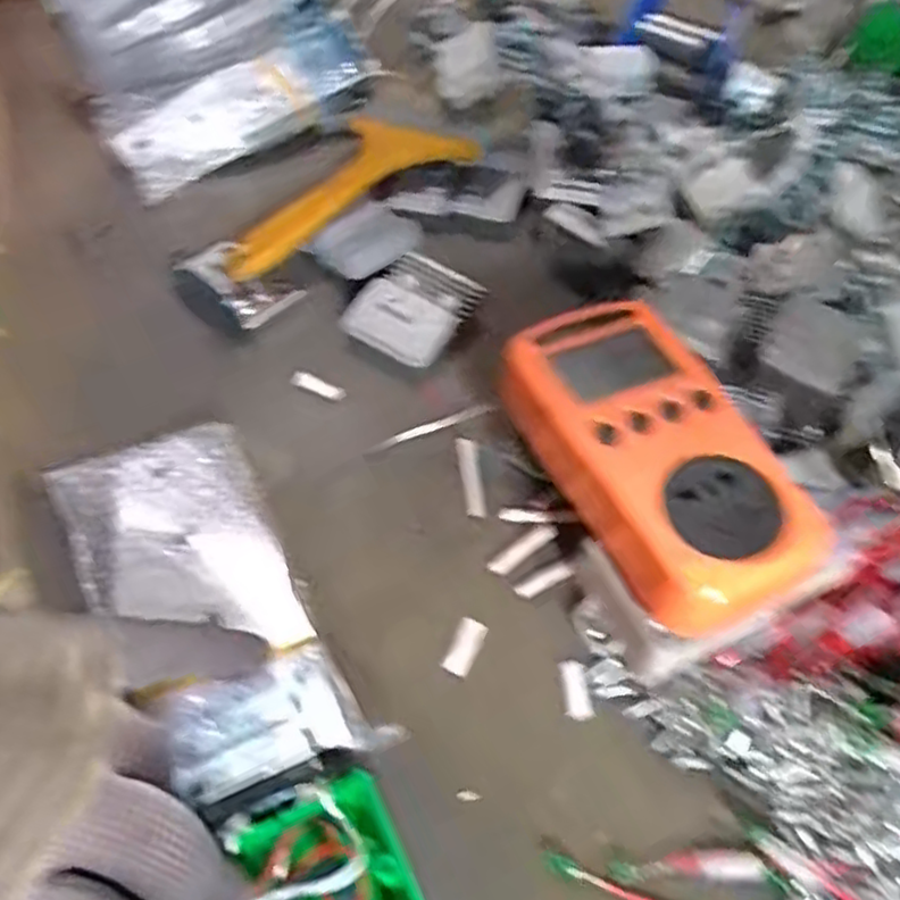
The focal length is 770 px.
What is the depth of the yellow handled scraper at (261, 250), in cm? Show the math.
Edges: (195, 316), (432, 132)
Actual size ≈ 15.6 cm
Apparent size = √((432 - 195)² + (316 - 132)²) = 300 px
Distance = focal length × actual size / apparent size = 770 × 15.6 / 300 = 40.0 cm
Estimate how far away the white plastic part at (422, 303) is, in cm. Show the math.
Edges: (445, 265), (377, 352)
Actual size ≈ 5.4 cm
Apparent size = √((445 - 377)² + (352 - 265)²) = 110 px
Distance = focal length × actual size / apparent size = 770 × 5.4 / 110 = 37.8 cm
